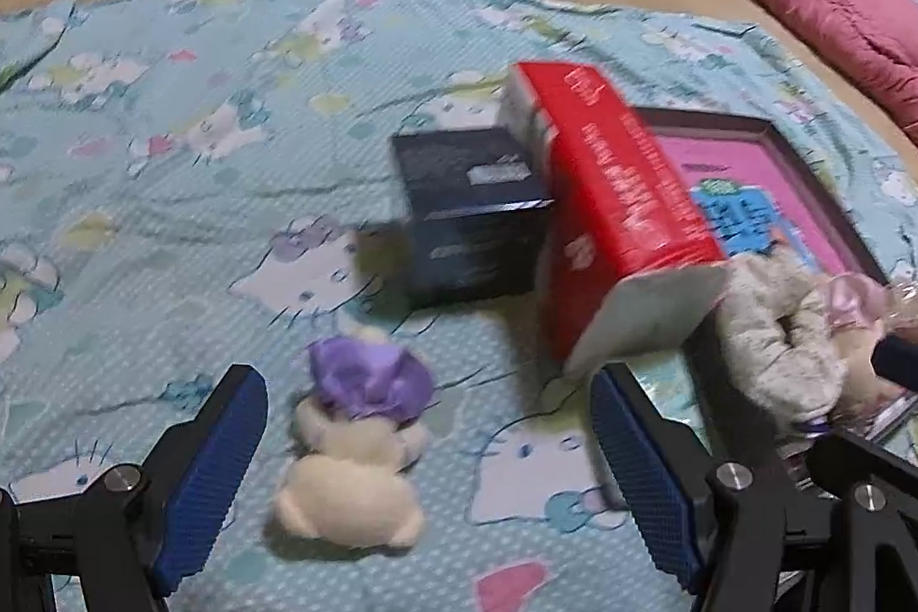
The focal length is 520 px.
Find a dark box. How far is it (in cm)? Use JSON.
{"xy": [477, 197], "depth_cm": 26.1}
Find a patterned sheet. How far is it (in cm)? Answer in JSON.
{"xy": [98, 205], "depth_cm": 29.4}
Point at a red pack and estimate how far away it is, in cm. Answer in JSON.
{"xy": [636, 266], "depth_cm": 21.2}
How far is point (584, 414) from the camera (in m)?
0.258
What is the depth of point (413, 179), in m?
0.267
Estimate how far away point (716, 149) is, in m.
0.419
